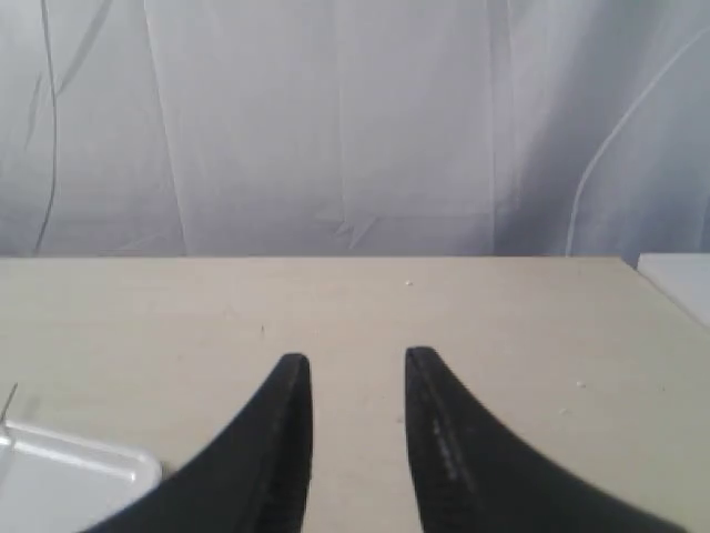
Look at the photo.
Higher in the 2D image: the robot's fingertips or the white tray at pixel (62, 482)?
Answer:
In the 2D image, the robot's fingertips appear higher than the white tray at pixel (62, 482).
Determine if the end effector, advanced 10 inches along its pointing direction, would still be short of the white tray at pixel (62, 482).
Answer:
Nope
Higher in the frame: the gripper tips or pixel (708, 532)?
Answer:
The gripper tips are higher in the frame.
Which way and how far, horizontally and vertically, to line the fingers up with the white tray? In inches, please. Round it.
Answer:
Just 8 inches left and 8 inches down.
